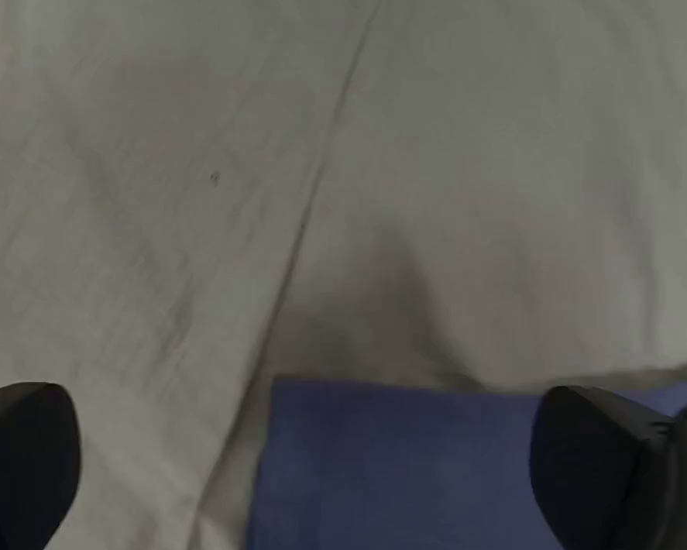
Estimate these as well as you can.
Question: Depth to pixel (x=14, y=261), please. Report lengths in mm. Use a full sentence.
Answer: The distance between the lens and pixel (x=14, y=261) is 140 millimetres.

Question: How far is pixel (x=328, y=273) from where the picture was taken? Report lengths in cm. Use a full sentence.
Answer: Pixel (x=328, y=273) lies at roughly 15.0 centimetres from the camera.

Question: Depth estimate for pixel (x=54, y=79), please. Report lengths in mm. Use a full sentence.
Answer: In this image, the depth of pixel (x=54, y=79) is roughly 156 millimetres.

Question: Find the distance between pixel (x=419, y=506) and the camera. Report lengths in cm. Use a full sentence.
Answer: From the lens, pixel (x=419, y=506) is about 13.6 centimetres away.

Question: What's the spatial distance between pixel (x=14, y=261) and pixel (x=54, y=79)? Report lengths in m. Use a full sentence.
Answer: The distance of pixel (x=14, y=261) from pixel (x=54, y=79) is about 0.086 metres.

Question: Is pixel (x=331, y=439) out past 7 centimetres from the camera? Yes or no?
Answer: yes

